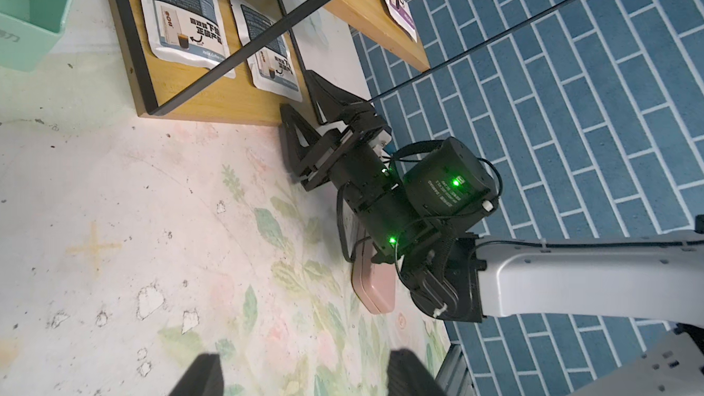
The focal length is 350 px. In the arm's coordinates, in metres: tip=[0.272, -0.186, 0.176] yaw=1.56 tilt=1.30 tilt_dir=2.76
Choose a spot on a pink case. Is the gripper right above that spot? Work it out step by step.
Pink case: at (373, 278)
Spot straight below the gripper: (35, 394)
Offset right in the image: about 0.326 m
Offset up in the image: about 0.137 m
Image right, in the arm's axes = (cos(yaw), sin(yaw)) = (cos(1.56), sin(1.56)) = (0.011, 1.000)
Image up, in the arm's axes = (-sin(yaw), cos(yaw)) = (-1.000, 0.011)
Move = offset right * image right + offset up * image up = 0.326 * (0.011, 1.000) + 0.137 * (-1.000, 0.011) = (-0.133, 0.328) m
New position = tip + move = (0.272, -0.186) + (-0.133, 0.328) = (0.139, 0.142) m
Distance to move = sqrt((-0.133)^2 + 0.328^2) = 0.354 m
Lined up (within 0.02 m)? 0.354 >= 0.02, so no
